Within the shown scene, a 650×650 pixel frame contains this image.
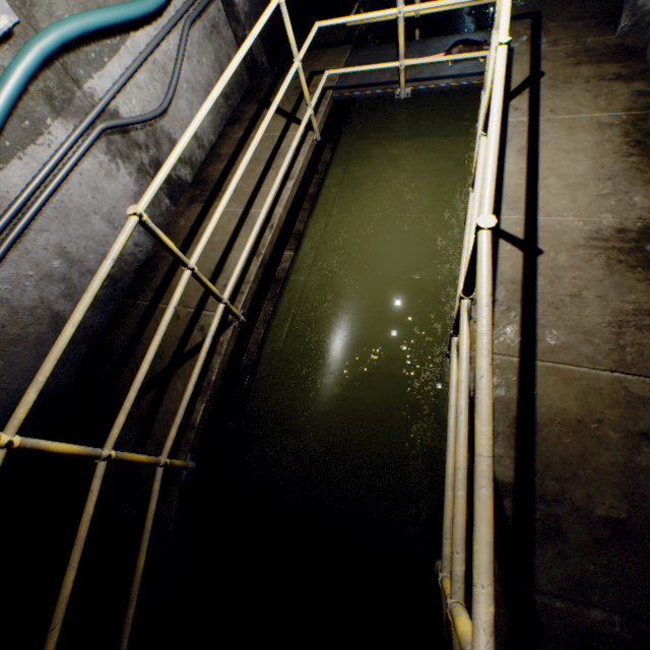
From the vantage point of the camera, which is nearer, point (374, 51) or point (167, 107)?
point (167, 107)

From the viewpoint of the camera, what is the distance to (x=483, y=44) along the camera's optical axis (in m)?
3.58

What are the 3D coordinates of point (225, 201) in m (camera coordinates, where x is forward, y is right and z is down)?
(2.48, -0.76, -0.94)

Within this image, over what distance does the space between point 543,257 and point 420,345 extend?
1.36 metres

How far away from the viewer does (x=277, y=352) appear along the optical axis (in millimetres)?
3611

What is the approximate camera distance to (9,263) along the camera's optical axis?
241 cm

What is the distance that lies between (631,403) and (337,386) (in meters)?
2.25

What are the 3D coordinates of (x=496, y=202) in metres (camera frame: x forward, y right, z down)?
(2.78, 1.46, -1.05)

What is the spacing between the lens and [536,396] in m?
2.04

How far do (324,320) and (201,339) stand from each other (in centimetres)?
145

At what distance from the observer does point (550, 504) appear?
1783 millimetres

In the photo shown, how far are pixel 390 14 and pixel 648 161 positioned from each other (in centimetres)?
271

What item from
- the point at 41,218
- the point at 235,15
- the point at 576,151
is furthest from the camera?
the point at 235,15

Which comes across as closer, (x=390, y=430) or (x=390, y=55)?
(x=390, y=430)

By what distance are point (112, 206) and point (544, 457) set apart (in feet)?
13.1

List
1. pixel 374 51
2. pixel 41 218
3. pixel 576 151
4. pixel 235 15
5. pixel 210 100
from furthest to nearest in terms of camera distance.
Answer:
1. pixel 374 51
2. pixel 235 15
3. pixel 576 151
4. pixel 41 218
5. pixel 210 100

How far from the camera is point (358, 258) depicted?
4098 millimetres

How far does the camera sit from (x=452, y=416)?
1841mm

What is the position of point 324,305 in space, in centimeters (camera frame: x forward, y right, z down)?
(390, -1, -24)

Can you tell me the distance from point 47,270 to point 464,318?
3.17 meters

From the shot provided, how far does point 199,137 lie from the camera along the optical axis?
158 inches

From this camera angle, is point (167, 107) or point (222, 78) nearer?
point (222, 78)

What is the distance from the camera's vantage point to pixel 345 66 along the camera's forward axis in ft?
14.4
